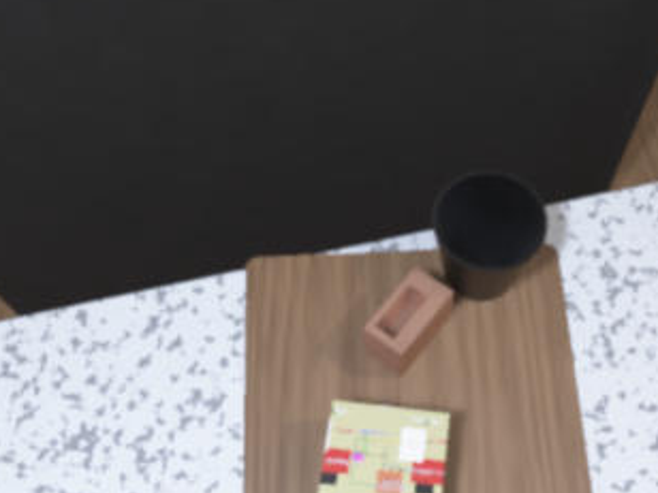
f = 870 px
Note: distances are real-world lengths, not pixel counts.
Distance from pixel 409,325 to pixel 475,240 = 12 centimetres
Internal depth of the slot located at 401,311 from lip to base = 3 centimetres
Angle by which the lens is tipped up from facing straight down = 28°
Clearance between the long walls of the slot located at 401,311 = 2 centimetres
